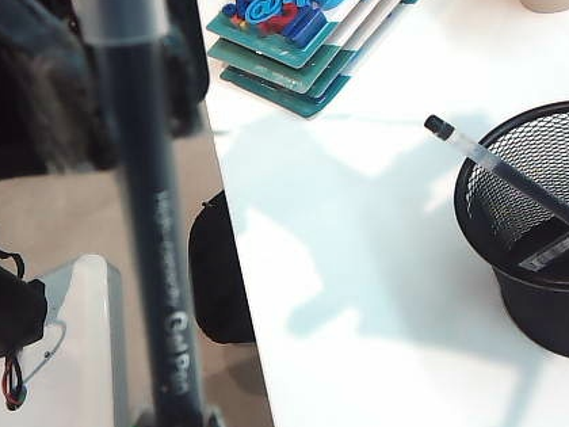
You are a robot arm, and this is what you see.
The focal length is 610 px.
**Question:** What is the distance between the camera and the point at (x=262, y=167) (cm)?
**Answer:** 48.0 centimetres from the camera.

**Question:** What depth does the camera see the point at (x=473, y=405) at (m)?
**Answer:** Estimated at 0.331 metres.

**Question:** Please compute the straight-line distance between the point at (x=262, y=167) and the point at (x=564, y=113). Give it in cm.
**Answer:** I get 24.2 centimetres.

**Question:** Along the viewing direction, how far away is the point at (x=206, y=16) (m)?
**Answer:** 0.604 metres, roughly.

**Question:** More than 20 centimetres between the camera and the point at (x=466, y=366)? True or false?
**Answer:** true

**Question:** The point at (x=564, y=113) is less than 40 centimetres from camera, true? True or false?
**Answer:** true

